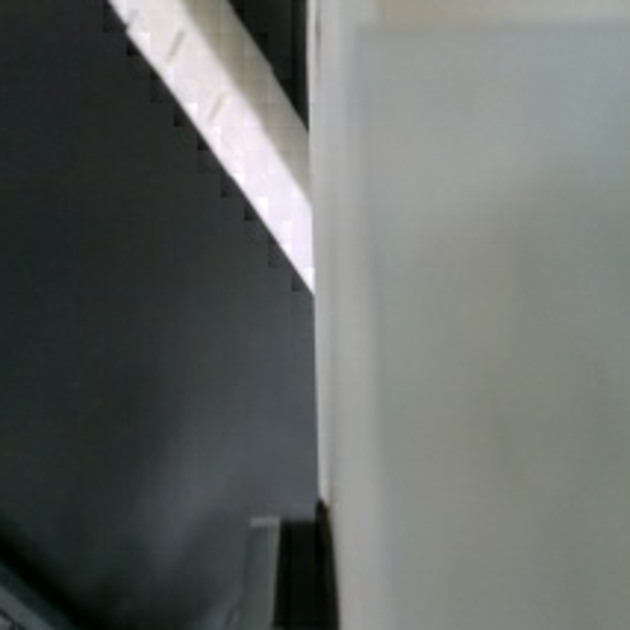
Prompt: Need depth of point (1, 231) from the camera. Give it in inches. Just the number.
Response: 11

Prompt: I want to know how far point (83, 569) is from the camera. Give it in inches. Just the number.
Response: 16

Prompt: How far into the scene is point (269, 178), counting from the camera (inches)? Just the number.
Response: 8

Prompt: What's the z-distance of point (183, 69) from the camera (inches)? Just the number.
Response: 8

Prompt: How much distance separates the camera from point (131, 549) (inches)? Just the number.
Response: 15

